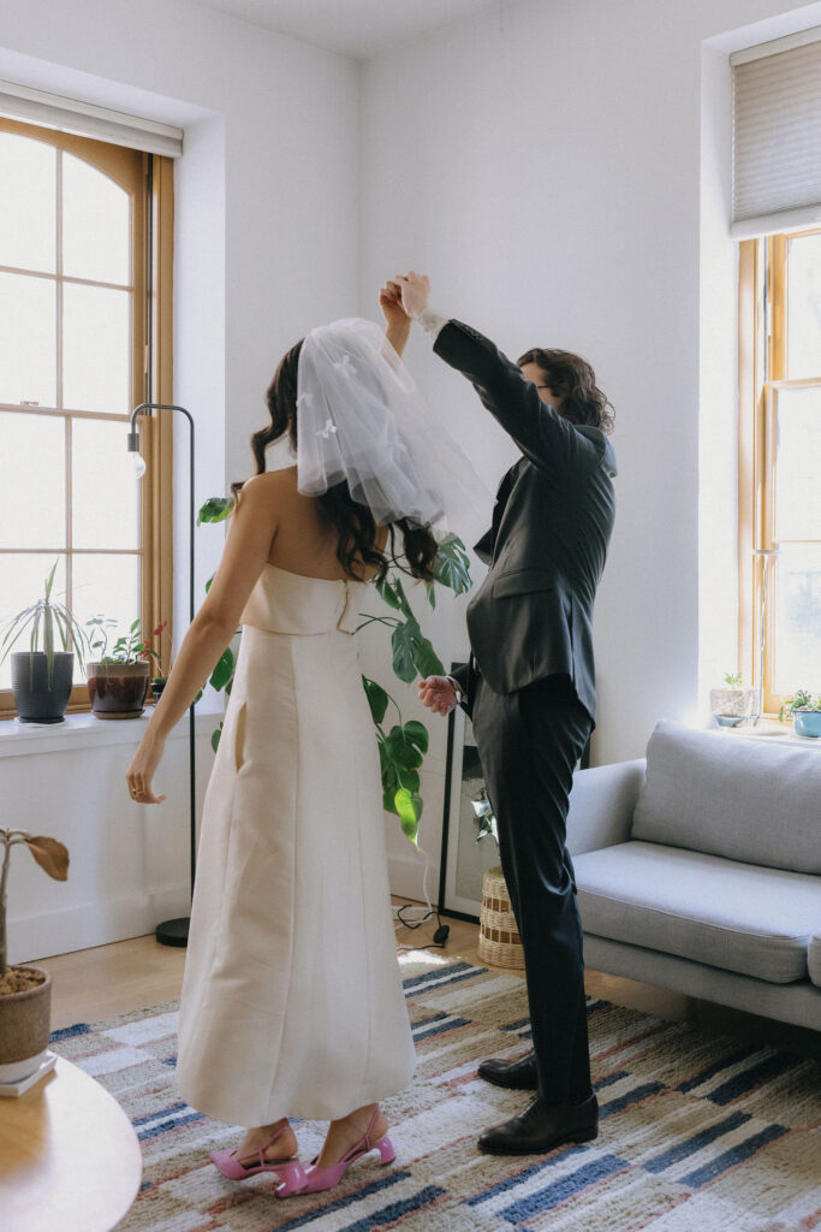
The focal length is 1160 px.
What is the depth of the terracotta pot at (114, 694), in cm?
375.6
